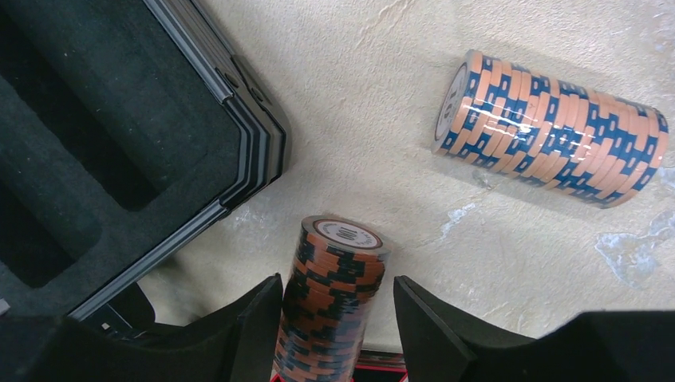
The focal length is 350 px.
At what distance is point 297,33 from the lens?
0.150 m

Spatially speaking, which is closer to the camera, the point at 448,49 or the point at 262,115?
the point at 262,115

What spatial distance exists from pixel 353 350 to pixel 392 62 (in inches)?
4.75

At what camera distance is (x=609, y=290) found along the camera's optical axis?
0.525 feet

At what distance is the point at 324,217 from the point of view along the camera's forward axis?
6.40 inches

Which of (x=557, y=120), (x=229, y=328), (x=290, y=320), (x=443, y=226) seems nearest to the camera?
(x=229, y=328)

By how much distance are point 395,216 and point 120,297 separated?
117 mm

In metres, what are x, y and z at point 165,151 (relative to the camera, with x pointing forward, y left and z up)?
(0.136, 0.067, 0.015)

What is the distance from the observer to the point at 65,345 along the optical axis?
0.033 metres

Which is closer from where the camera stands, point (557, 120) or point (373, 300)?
point (557, 120)

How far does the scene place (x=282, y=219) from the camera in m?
0.169

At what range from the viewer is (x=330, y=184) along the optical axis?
0.163m

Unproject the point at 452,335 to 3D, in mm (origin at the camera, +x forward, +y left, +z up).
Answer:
(73, -25, -31)

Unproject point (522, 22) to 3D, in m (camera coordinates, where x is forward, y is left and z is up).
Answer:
(0.140, -0.075, 0.069)

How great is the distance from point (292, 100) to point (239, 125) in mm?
53

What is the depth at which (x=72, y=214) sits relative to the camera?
5.58 inches

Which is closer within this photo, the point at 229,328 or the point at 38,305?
the point at 229,328

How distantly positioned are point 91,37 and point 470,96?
0.137m

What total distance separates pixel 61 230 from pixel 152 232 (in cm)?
5.7

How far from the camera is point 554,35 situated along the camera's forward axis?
0.457ft

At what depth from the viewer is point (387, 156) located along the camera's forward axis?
15.7 centimetres

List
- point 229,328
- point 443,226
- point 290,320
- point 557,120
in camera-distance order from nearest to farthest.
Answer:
point 229,328, point 557,120, point 290,320, point 443,226

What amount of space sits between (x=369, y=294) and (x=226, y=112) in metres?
0.083
